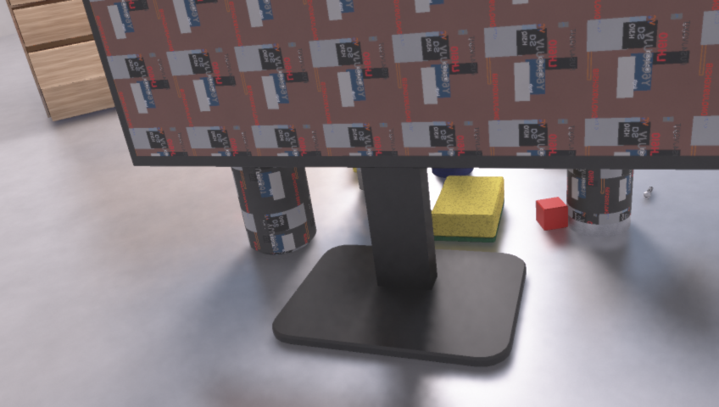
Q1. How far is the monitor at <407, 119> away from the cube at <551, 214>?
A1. Close to 25.1 centimeters.

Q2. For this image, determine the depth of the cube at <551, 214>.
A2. Depth: 66.8 centimeters.

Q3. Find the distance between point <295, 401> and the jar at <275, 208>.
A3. roughly 25.1 centimeters

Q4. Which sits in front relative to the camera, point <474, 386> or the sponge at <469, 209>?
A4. The closer one is point <474, 386>.

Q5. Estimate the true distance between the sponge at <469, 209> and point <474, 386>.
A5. Somewhere around 24.6 centimeters.

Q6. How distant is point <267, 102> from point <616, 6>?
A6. Roughly 29.0 centimeters.

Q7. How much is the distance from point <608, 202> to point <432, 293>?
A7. Approximately 21.4 centimeters.

